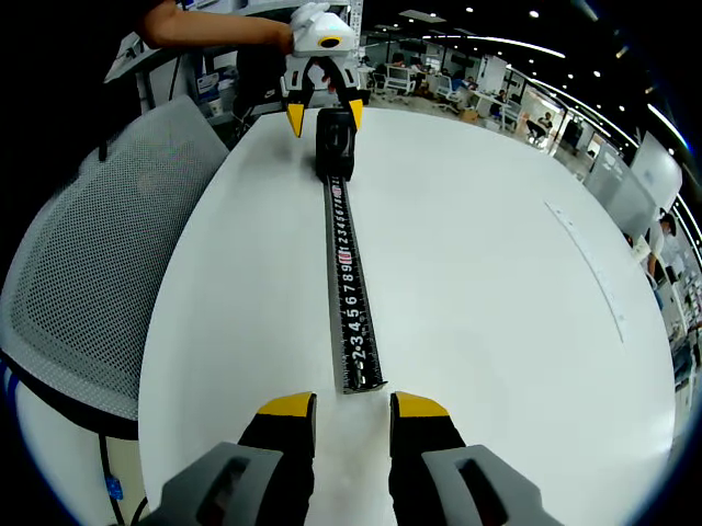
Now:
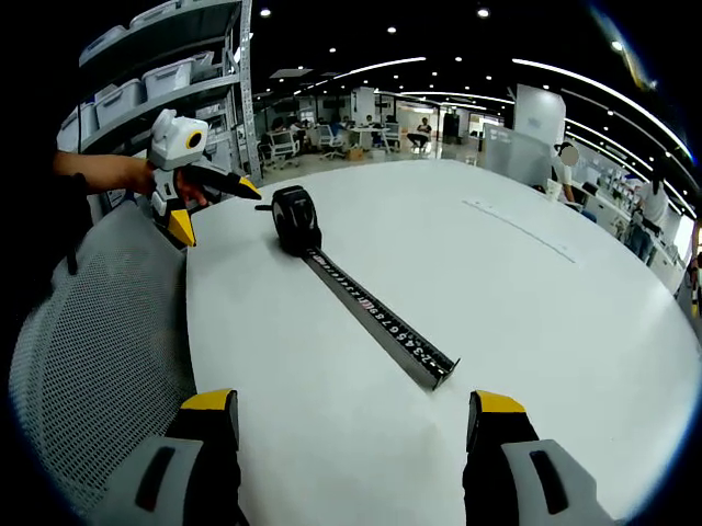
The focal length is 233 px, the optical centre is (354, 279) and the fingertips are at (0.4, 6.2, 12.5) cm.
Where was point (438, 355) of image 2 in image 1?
[373, 360]
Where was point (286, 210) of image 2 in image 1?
[321, 130]
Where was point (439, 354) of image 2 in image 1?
[375, 359]
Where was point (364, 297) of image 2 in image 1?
[349, 248]
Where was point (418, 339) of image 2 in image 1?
[367, 326]
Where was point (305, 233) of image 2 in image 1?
[335, 160]
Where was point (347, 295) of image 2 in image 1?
[333, 238]
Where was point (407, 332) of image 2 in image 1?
[362, 311]
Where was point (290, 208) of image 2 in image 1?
[324, 129]
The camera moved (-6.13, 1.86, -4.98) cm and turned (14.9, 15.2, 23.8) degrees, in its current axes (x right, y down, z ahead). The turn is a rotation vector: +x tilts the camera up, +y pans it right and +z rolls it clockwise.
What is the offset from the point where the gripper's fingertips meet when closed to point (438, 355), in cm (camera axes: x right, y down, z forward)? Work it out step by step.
Match in image 1: (373, 360)
Lens distortion: too large to triangulate
Depth ~ 16.7 cm
Right of the camera ~ 6.6 cm
Down from the camera ~ 6.0 cm
From the fingertips = (right, down, depth) - fingertips = (6.6, 6.0, 16.7) - (0.4, 6.2, 12.5) = (6.2, -0.2, 4.2) cm
Would closing now pinch that exact spot? no
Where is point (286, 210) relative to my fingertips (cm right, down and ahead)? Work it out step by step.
Match in image 1: (321, 130)
Lens distortion: too large to triangulate
Depth ~ 28.9 cm
Right of the camera ~ -8.9 cm
Down from the camera ~ -9.0 cm
From the fingertips = (right, down, depth) - fingertips = (-8.9, -9.0, 28.9) - (0.4, 6.2, 12.5) = (-9.3, -15.2, 16.4) cm
Would closing now pinch that exact spot? no
